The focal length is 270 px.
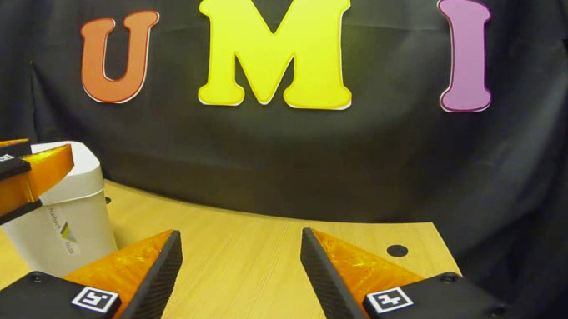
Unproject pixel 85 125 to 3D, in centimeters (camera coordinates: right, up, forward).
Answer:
(-67.7, 10.8, 72.4)

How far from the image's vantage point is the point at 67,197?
30.7 cm

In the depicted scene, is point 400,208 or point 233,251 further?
point 400,208

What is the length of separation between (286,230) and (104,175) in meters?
0.653

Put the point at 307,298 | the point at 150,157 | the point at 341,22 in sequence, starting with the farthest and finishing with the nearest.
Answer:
1. the point at 150,157
2. the point at 341,22
3. the point at 307,298

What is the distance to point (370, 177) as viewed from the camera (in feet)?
2.141

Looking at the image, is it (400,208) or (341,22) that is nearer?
(341,22)

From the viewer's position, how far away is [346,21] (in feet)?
1.707

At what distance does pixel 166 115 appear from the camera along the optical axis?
65.3cm

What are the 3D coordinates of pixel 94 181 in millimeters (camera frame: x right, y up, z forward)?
(-292, -54, 343)

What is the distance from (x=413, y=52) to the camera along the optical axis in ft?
1.719

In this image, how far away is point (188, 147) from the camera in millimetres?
671

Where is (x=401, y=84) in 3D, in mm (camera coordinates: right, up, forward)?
(278, 182, 552)

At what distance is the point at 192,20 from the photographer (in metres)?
0.557

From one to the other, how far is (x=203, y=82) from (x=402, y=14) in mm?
531

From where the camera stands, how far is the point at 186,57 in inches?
23.29

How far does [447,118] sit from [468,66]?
0.161 metres

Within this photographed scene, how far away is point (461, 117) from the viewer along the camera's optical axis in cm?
56.3

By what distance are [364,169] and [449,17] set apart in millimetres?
488

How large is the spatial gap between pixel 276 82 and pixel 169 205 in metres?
0.501

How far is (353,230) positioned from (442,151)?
12.92 inches

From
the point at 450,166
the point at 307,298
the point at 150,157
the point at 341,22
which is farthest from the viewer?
the point at 150,157

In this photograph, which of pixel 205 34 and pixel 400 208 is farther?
pixel 400 208
